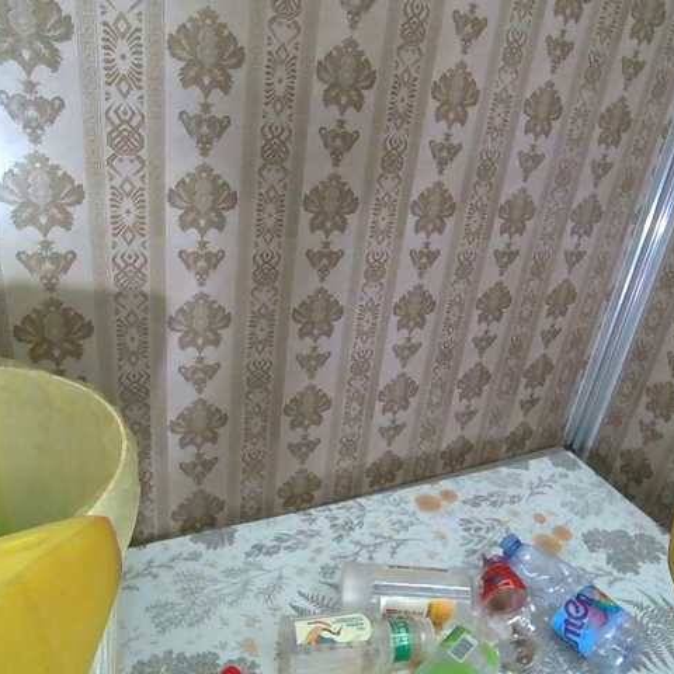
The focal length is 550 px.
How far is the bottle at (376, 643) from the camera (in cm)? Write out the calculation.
Actual size ≈ 16.2 cm
Edges: (280, 643), (435, 643)
Size in pixels = 435 - 280 = 155 px
Depth = focal length · actual size / size in pixels = 550 · 16.2 / 155 = 57.5 cm
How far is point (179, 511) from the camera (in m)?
0.699
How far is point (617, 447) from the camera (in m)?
0.999
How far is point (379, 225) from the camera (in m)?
0.661
